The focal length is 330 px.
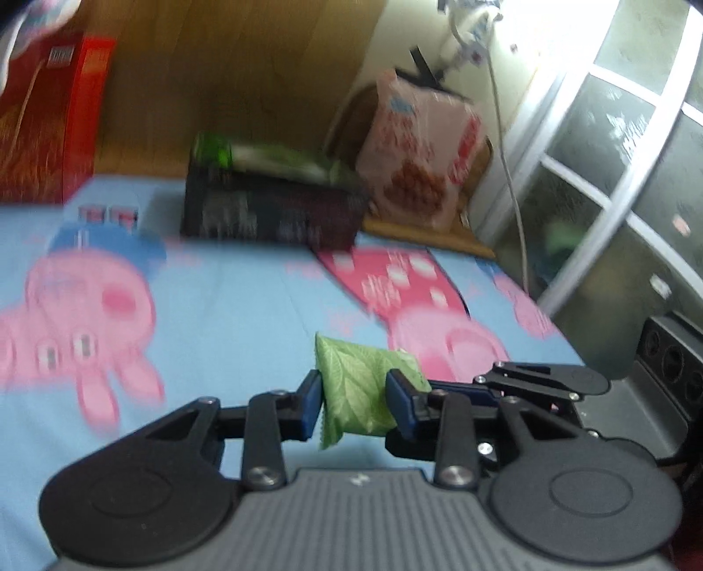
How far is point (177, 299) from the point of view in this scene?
0.228m

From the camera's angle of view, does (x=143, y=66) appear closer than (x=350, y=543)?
No

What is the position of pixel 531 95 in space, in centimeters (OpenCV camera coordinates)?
(38.6, -46.1, 55.7)

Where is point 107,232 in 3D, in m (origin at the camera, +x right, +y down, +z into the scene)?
(-0.247, -0.067, 0.245)

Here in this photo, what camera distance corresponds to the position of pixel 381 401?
14.1 centimetres

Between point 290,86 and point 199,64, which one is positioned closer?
point 199,64

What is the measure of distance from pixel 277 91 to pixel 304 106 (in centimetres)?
4.9

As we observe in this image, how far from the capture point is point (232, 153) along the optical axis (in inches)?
14.32

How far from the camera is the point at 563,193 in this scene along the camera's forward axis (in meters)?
0.578

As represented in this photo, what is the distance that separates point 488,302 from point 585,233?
1.067 feet

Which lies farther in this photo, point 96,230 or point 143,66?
point 143,66

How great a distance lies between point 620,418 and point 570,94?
717 mm

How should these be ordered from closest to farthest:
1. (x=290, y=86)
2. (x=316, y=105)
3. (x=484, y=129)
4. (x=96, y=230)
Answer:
(x=96, y=230)
(x=290, y=86)
(x=316, y=105)
(x=484, y=129)

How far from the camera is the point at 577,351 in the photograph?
20.62 inches

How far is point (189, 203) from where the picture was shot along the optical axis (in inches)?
10.57

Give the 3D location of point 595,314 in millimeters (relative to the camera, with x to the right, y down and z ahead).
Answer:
(440, 26, 497)

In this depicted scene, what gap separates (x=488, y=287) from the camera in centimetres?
48.3

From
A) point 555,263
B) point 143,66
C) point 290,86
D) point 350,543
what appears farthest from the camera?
point 555,263

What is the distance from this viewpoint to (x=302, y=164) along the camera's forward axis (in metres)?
0.413

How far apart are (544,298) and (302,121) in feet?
1.796

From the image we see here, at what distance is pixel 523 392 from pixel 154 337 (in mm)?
247

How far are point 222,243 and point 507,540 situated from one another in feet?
1.070

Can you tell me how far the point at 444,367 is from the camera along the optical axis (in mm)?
293
